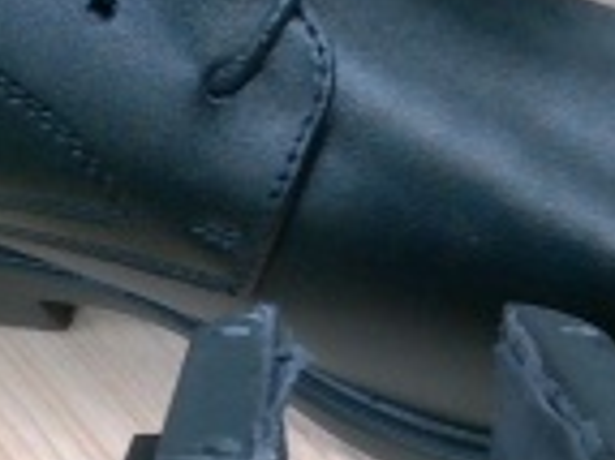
> Work out how far point <62, 10> is from the camera's viewpoint. Tell me briefly.
Close to 15.5 centimeters.
> Between point <6, 380> and point <156, 315>, how far is it? Tell me briefly.
Best guess: 4.7 centimeters.
> Find a shoe. Give the pixel, then the depth in centimeters.
<612, 182>, 13.1 centimeters
